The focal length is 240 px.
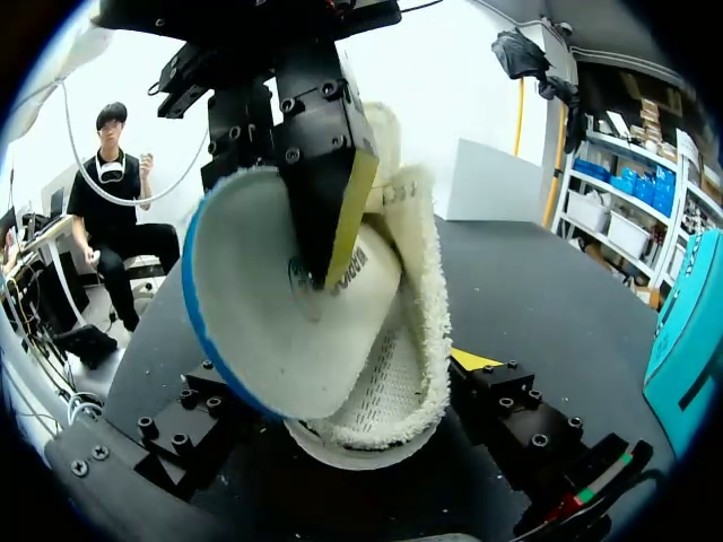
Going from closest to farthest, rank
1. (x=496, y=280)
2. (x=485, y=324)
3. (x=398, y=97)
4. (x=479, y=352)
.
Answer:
(x=479, y=352)
(x=485, y=324)
(x=496, y=280)
(x=398, y=97)

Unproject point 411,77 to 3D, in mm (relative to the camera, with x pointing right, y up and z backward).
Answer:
(344, 1291, -1212)

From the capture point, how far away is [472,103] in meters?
1.359

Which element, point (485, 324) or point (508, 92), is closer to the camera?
point (485, 324)

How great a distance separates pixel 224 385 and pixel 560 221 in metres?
2.565

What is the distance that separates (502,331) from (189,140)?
1.700m

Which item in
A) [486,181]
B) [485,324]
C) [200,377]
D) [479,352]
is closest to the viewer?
[200,377]

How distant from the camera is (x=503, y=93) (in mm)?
1322

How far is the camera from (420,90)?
4.181 ft

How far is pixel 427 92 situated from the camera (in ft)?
4.216

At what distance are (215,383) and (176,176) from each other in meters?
1.691

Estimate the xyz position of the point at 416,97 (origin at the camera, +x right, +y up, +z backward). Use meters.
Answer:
(0.377, 1.161, -1.298)

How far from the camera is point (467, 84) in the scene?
1271mm

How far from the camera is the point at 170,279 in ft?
0.579

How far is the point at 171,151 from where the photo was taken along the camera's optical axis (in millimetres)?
1026

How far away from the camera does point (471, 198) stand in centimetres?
36.8

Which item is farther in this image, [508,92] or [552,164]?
[552,164]

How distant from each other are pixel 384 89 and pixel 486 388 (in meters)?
1.680

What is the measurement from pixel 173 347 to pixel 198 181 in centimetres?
155.2

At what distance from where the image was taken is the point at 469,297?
0.617 ft

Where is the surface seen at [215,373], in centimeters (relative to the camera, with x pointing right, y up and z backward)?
(-5.2, -3.8, -6.8)

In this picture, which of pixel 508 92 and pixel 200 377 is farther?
pixel 508 92

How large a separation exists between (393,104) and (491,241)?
1.432 m
